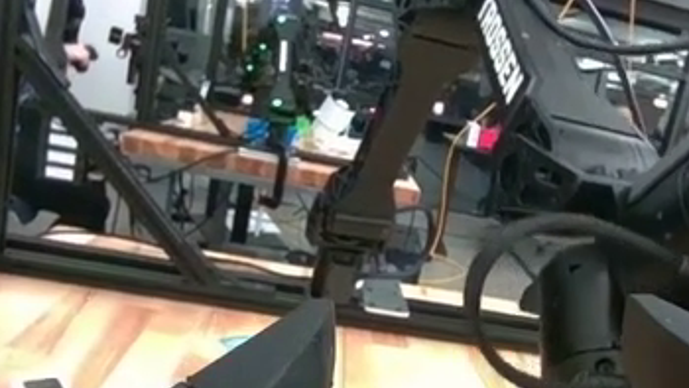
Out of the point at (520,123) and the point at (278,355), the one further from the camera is the point at (520,123).
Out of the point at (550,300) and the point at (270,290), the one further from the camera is the point at (270,290).
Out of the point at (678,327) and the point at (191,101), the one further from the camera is the point at (191,101).
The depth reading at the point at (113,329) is 61cm.
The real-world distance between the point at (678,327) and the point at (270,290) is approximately 65cm.
